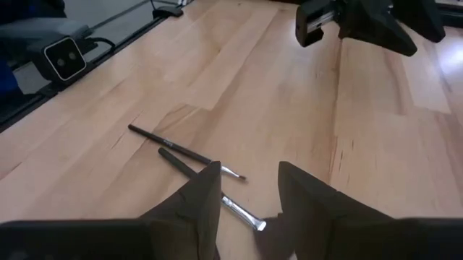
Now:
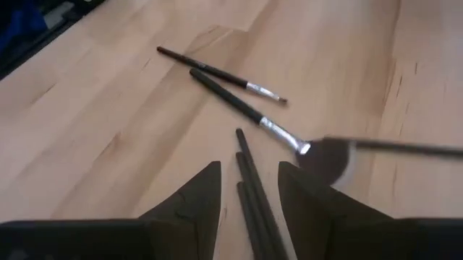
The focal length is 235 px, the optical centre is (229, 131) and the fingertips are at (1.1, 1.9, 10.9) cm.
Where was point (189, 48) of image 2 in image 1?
[158, 126]
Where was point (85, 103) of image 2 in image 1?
[52, 182]
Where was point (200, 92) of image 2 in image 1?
[166, 170]
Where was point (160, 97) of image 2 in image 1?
[128, 176]
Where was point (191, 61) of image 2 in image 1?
[159, 139]
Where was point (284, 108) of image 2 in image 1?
[244, 185]
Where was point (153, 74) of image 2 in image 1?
[123, 151]
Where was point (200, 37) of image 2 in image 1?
[169, 115]
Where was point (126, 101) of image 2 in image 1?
[94, 180]
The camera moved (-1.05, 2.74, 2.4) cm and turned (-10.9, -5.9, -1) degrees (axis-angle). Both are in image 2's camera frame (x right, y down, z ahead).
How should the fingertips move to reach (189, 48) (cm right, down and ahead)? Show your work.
Same point in image 1: (158, 126)
Lens distortion: small
Corrected for the turn = (158, 126) rotated by (10.9, 5.9, 1) degrees = (183, 80)
Parallax in y = 80 - 48 = 32 px
Pixels from centre = 80 - 131 = -51 px
Depth = (focal length * move down - pixels from centre * move ahead) / parallax = (235 * 2.74 - (-51) * 2.4) / 32 = (643.9 - (-122.4)) / 32 = 766.3 / 32 = 23.9 cm
Right of the camera = (x - centre x) * depth / focal length = (189 - 229) * 23.9 / 235 = -4.1 cm
Down from the camera = (y - centre y) * depth / focal length = (48 - 131) * 23.9 / 235 = -8.4 cm
From the fingertips = (right, down, depth) - fingertips = (-4.1, -8.4, 23.9) - (1.1, 1.9, 10.9) = (-5.2, -10.3, 13.0) cm
Between the fingers? no
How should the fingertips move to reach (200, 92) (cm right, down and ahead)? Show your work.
Same point in image 1: (166, 170)
Lens distortion: small
Corrected for the turn = (166, 170) rotated by (10.9, 5.9, 1) degrees = (192, 124)
Parallax in y = 124 - 92 = 32 px
Pixels from centre = 124 - 131 = -7 px
Depth = (focal length * move down - pixels from centre * move ahead) / parallax = (235 * 2.74 - (-7) * 2.4) / 32 = (643.9 - (-16.8)) / 32 = 660.7 / 32 = 20.6 cm
Right of the camera = (x - centre x) * depth / focal length = (200 - 229) * 20.6 / 235 = -2.5 cm
Down from the camera = (y - centre y) * depth / focal length = (92 - 131) * 20.6 / 235 = -3.4 cm
From the fingertips = (right, down, depth) - fingertips = (-2.5, -3.4, 20.6) - (1.1, 1.9, 10.9) = (-3.6, -5.3, 9.7) cm
Between the fingers? no
